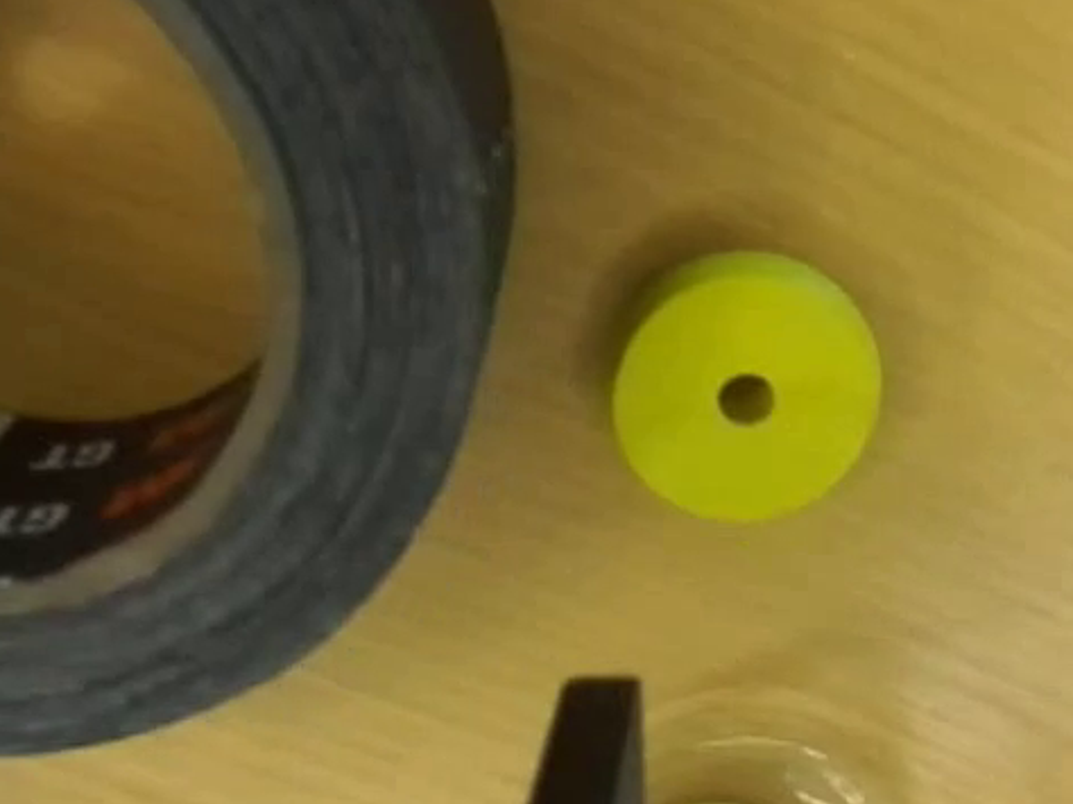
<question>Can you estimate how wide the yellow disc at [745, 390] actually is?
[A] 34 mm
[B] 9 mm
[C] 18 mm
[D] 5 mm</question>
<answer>[A] 34 mm</answer>
